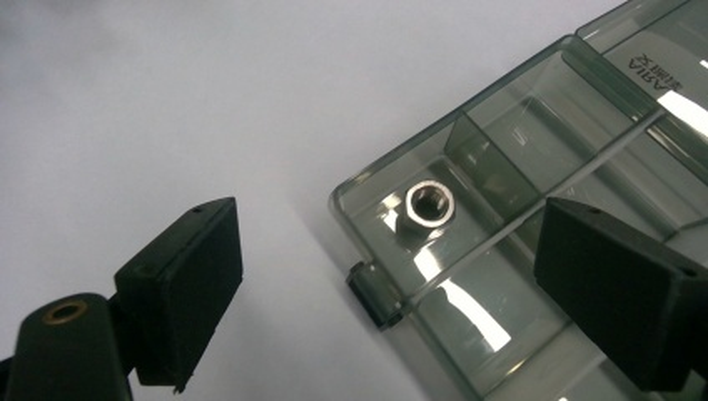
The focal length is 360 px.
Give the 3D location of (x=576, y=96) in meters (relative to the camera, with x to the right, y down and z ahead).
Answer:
(0.120, -0.056, 0.193)

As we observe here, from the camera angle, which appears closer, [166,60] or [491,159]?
[491,159]

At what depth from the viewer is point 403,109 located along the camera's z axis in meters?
0.195

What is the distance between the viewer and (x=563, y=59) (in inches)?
6.82

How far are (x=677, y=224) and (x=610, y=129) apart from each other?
5.4cm

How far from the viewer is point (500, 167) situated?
149 millimetres

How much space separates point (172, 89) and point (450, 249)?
17.3 centimetres

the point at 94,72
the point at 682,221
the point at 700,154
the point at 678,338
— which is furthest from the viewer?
the point at 94,72

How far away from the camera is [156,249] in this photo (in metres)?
0.071

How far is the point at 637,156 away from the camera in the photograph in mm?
180

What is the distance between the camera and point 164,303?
64 mm

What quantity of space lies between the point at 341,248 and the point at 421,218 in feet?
0.131

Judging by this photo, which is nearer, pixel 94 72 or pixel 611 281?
pixel 611 281

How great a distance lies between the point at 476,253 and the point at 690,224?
4.08 inches

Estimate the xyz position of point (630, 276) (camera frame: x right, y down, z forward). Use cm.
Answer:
(5.3, 1.5, 6.9)

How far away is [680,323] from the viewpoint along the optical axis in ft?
0.203

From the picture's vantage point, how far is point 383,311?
0.447ft
